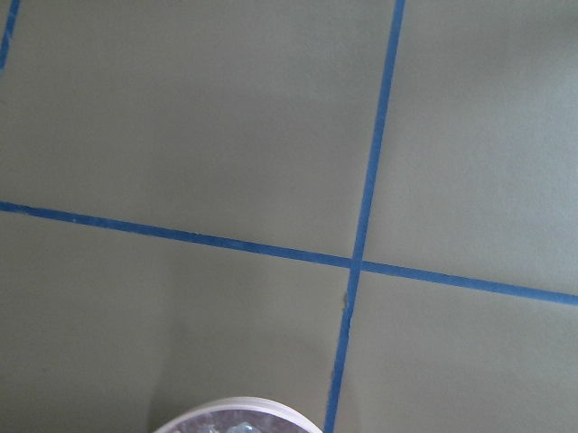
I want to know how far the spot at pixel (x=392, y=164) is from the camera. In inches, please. ~16.6 inches
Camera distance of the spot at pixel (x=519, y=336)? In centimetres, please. ~41.0 centimetres
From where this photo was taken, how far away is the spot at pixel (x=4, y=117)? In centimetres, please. ~43.2 centimetres
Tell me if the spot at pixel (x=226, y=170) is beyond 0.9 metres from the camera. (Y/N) N
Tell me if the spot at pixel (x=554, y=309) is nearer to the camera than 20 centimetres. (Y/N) N
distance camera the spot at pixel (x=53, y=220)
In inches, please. ~16.7 inches
